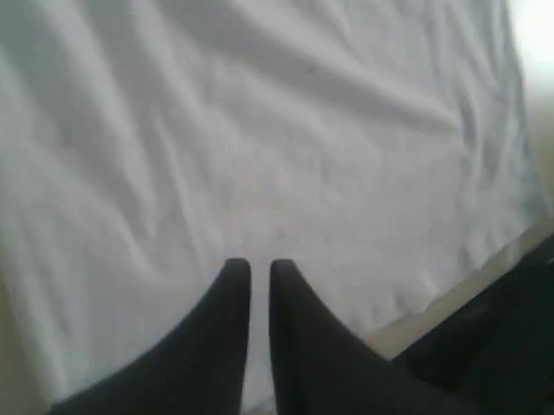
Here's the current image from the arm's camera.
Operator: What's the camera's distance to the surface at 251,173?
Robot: Roughly 0.275 m from the viewpoint.
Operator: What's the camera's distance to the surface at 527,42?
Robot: Roughly 0.436 m from the viewpoint.
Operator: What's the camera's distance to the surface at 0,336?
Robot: Roughly 0.210 m from the viewpoint.
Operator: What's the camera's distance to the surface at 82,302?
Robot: Roughly 0.226 m from the viewpoint.
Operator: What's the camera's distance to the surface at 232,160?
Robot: Roughly 0.268 m from the viewpoint.
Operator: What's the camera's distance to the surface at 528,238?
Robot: Roughly 0.447 m from the viewpoint.
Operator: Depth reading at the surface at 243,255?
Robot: Around 0.274 m.
